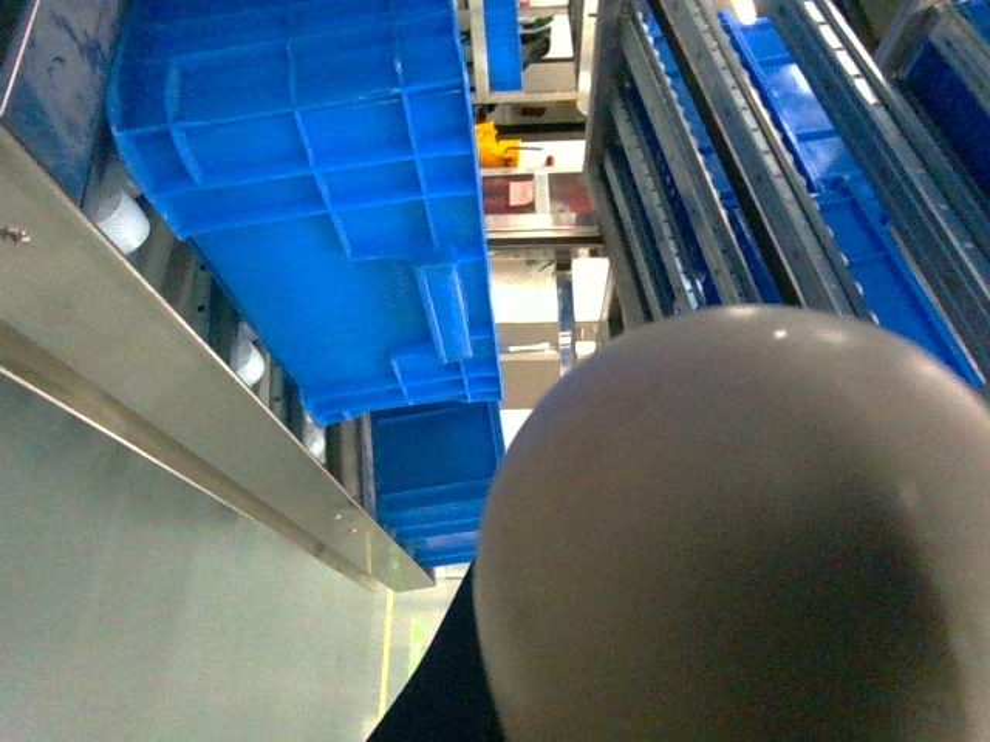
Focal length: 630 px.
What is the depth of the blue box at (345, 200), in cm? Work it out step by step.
True size ≈ 14.9 cm
Edge pixels: (166, 220), (478, 186)
Size in the image = √((478 − 166)² + (220 − 186)²) = 314 px
Depth = focal length × true size ÷ size in the image = 630 × 14.9 ÷ 314 = 29.9 cm
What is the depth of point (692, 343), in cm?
8.3
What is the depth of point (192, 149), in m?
0.283
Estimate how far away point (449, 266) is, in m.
0.344
